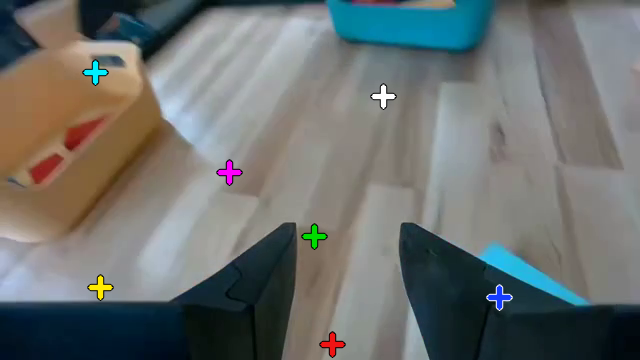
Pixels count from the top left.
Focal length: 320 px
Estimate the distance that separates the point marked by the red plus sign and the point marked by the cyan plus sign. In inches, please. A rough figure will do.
15 inches
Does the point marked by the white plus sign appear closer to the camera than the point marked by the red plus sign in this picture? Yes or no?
no
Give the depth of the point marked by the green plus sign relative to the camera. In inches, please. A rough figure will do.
9 inches
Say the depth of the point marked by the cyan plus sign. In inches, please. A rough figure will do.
14 inches
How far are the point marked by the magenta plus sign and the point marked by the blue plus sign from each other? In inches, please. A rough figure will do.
10 inches
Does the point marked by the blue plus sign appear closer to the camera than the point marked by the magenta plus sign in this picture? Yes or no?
yes
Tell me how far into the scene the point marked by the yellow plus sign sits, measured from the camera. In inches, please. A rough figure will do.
9 inches
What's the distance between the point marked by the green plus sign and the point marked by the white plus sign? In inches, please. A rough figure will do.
7 inches
